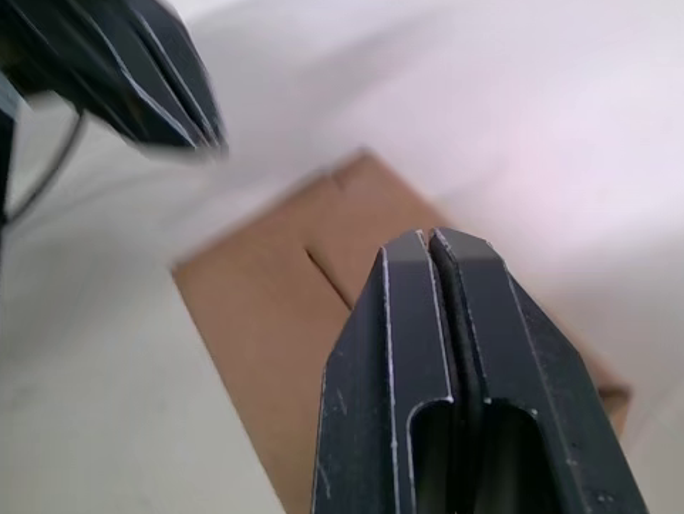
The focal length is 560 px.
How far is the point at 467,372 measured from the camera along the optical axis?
0.063 metres

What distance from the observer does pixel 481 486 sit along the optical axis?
6.3 centimetres

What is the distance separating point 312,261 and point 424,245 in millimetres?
53

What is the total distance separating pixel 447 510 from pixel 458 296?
0.025 m

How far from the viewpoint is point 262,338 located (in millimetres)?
125

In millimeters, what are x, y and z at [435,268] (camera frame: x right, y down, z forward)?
(13, 2, 79)

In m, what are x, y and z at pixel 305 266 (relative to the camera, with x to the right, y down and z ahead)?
(-0.009, 0.002, 0.133)

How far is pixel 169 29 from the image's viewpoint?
135 mm

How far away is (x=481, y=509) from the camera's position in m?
0.064

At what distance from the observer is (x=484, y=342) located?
0.065 meters

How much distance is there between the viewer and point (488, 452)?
6.2 cm

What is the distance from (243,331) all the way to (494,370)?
0.077 metres

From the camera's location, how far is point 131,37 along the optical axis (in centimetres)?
12.8

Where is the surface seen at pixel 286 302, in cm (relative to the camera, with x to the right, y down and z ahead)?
(-1.2, 1.0, 12.8)

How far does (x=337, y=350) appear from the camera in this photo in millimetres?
70
